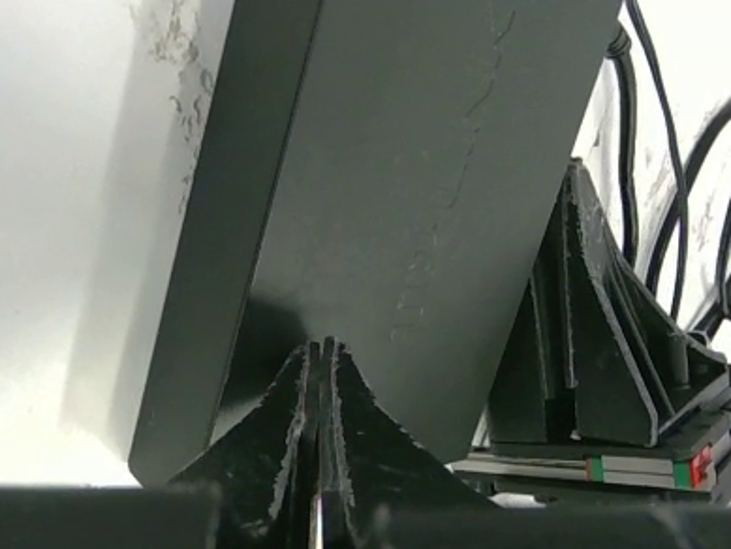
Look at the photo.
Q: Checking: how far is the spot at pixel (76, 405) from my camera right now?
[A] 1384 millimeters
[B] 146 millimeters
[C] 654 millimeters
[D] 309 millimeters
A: [B] 146 millimeters
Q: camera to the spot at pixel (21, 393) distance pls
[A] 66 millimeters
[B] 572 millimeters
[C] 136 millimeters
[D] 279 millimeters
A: [C] 136 millimeters
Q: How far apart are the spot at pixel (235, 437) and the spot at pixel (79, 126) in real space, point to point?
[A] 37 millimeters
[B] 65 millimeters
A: [B] 65 millimeters
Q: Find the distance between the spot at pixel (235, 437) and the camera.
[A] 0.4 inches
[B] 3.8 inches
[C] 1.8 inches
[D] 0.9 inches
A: [B] 3.8 inches
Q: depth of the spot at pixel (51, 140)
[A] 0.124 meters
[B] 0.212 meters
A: [A] 0.124 meters
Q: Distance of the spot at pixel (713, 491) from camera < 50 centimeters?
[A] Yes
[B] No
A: [A] Yes
